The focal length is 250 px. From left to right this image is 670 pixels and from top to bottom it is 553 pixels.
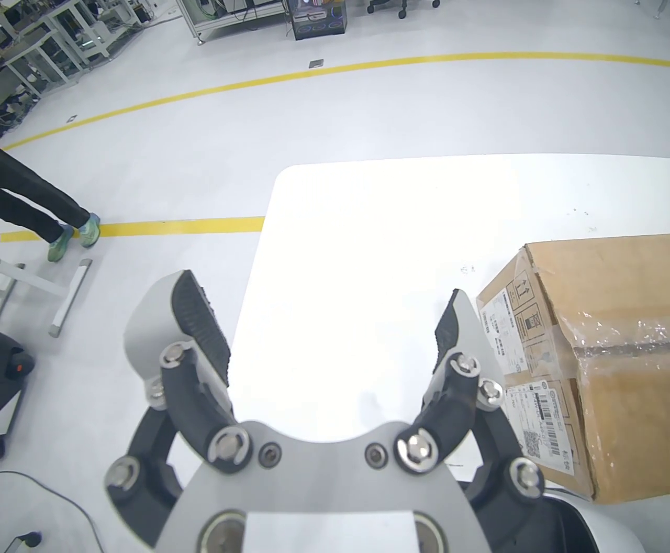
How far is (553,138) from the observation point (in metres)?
1.246

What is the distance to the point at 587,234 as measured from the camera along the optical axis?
0.414 meters

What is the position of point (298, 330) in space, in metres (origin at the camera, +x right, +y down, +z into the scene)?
(-0.049, 0.090, 0.442)

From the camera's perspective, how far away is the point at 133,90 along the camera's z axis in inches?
94.50

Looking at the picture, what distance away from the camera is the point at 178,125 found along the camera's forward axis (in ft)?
6.320

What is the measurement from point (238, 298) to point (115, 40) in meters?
4.407

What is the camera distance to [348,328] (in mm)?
428

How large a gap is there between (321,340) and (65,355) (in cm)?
160.0

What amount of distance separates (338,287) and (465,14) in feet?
9.581

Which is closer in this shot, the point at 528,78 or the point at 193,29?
the point at 528,78

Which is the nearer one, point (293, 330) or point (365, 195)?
point (293, 330)

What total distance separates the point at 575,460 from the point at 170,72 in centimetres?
367.6

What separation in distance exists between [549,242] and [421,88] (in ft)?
6.066

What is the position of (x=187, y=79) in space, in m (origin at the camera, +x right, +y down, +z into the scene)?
(-1.322, -1.906, 2.256)

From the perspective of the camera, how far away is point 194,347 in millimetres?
83

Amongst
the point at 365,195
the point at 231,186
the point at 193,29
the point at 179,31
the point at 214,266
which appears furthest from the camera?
the point at 179,31

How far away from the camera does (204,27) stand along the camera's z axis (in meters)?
2.425

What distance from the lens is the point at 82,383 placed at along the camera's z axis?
1.135m

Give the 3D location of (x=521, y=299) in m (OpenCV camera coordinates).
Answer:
(0.226, 0.024, 0.281)

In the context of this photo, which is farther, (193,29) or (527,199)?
(193,29)

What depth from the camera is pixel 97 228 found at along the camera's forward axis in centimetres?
151.0

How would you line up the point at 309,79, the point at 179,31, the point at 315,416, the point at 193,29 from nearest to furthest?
the point at 315,416, the point at 309,79, the point at 193,29, the point at 179,31
